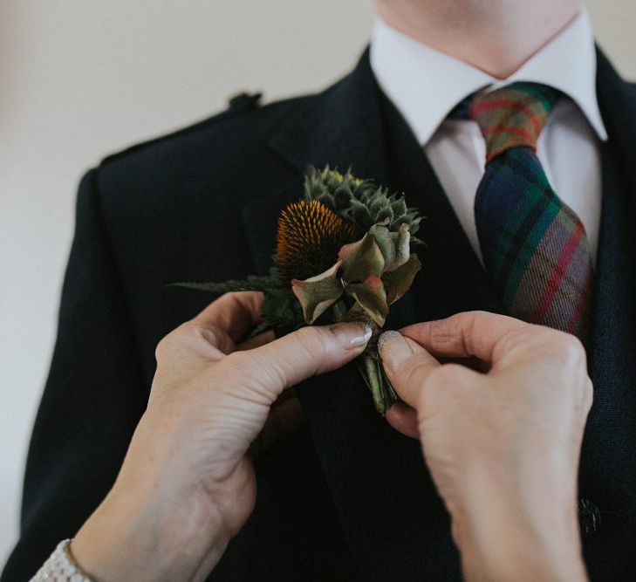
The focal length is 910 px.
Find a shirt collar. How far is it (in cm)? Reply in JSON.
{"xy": [458, 78], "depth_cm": 65.4}
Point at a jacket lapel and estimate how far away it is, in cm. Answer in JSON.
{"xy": [444, 286], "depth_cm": 60.0}
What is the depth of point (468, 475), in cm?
44.6
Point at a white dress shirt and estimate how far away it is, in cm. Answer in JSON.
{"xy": [463, 139], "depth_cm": 66.4}
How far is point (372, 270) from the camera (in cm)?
49.4
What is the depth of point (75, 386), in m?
0.650
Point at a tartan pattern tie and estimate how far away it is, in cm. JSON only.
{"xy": [528, 213], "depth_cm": 58.7}
